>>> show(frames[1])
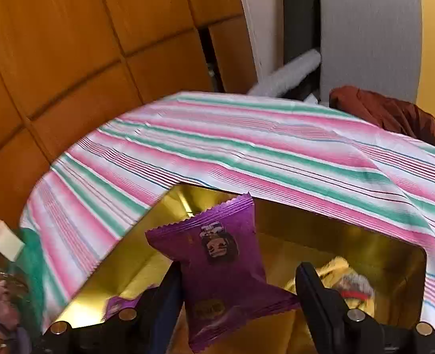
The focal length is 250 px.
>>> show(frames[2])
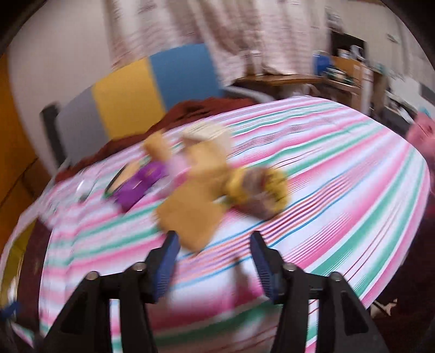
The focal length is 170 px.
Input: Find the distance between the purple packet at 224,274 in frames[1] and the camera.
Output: The camera is 10.1cm from the purple packet at 224,274 in frames[1].
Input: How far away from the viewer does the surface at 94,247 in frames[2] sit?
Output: Around 19.1cm.
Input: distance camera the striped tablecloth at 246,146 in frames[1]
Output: Around 39.1cm.
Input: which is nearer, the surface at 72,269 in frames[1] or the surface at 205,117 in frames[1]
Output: The surface at 72,269 in frames[1] sits closer.
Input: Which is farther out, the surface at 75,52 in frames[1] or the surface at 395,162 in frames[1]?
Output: It's the surface at 75,52 in frames[1].
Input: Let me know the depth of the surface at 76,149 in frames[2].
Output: Its depth is about 80.1cm.
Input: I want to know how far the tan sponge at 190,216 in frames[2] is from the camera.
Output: Close to 16.6cm.
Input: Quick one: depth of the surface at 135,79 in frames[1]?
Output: It's roughly 81.2cm from the lens.
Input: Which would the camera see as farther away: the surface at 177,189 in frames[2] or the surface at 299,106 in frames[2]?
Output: The surface at 299,106 in frames[2] is the more distant one.
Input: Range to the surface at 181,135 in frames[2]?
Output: The camera is 30.7cm from the surface at 181,135 in frames[2].
